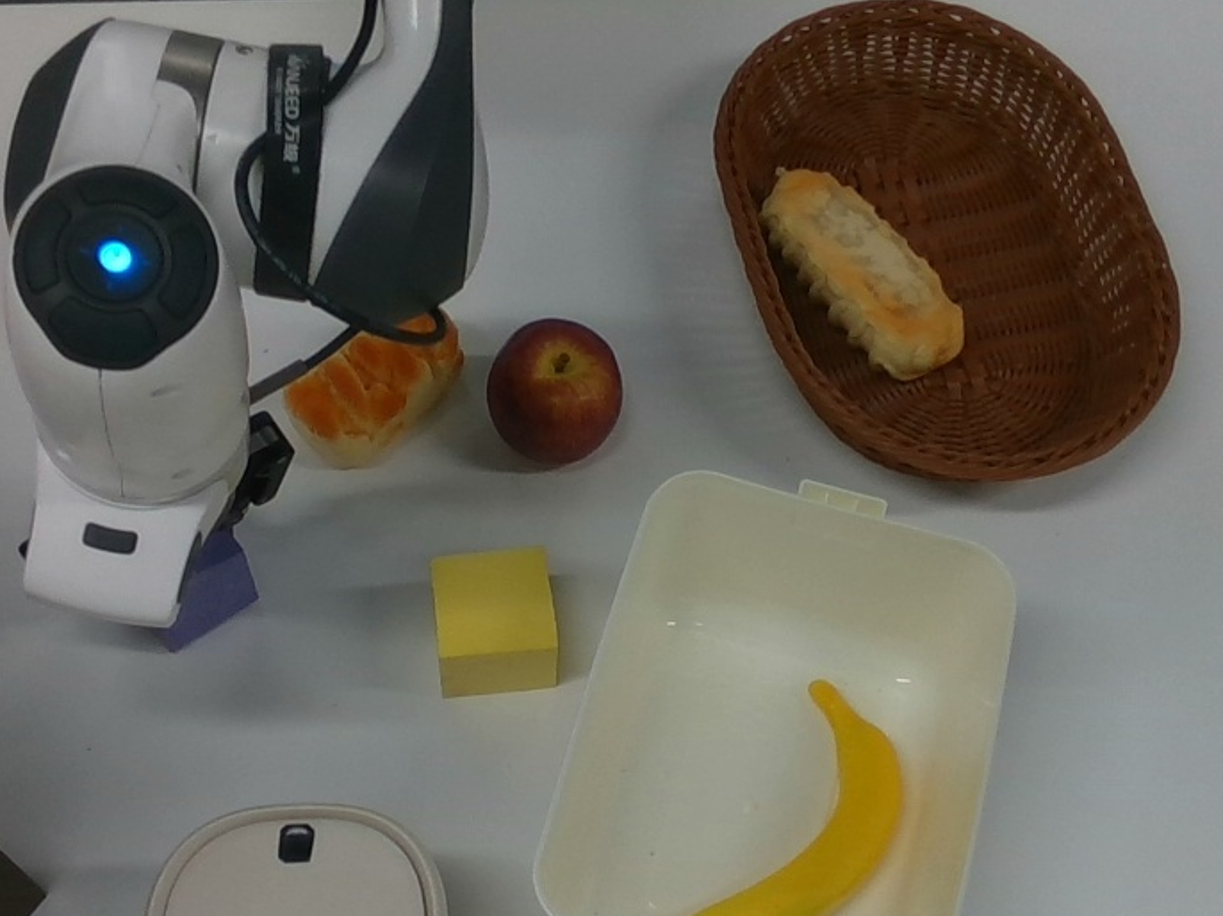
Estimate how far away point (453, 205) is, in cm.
62.1
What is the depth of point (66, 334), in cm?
54.3
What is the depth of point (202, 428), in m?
0.608
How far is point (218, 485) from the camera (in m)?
0.675
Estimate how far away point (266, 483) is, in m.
0.834
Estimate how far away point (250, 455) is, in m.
0.802
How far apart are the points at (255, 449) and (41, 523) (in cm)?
15.7
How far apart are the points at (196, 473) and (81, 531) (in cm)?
5.7
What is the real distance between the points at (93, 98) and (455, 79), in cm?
13.7
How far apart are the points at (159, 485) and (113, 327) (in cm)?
11.6
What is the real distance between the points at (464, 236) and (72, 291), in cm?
16.1
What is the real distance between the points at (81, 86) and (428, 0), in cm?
13.7
